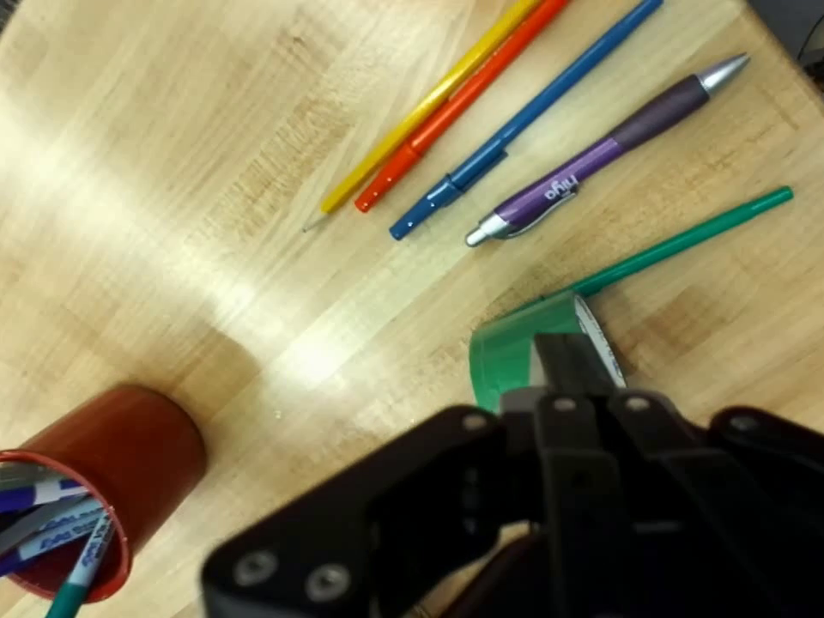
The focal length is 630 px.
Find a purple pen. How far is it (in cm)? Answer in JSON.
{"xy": [522, 211], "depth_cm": 28.3}
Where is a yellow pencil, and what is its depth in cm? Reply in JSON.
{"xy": [407, 127], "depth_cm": 28.4}
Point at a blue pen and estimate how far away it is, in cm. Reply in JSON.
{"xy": [487, 155], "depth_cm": 28.1}
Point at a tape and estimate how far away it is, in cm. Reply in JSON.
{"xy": [560, 314], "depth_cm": 25.7}
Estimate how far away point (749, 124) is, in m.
0.264
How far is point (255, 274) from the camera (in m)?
0.331
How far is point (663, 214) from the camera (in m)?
0.284
